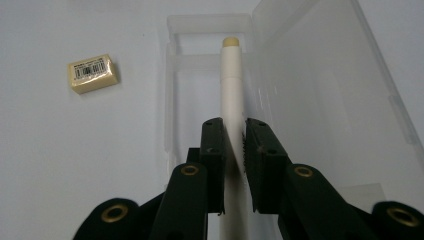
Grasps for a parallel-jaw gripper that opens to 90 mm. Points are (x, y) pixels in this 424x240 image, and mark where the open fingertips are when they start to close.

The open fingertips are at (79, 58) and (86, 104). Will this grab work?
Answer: Yes

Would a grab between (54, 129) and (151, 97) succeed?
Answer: No

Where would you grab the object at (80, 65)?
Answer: [[91, 56], [99, 99]]

